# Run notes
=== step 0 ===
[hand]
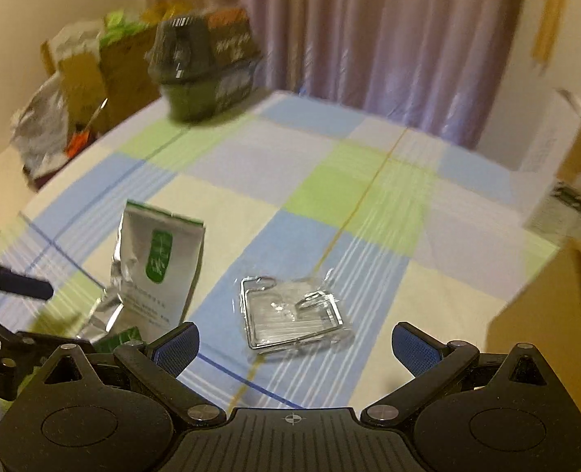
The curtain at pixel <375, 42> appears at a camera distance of 1.100 meters.
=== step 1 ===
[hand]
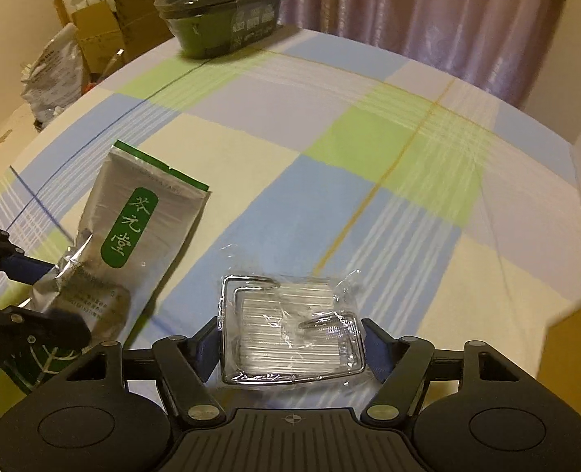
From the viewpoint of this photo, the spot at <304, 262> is 0.199 meters away.
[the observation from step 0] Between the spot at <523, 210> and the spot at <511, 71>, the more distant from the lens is the spot at <511, 71>.
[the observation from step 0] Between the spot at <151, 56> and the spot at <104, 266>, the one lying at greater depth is the spot at <151, 56>.
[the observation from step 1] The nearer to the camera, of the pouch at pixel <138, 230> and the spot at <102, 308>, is the spot at <102, 308>.
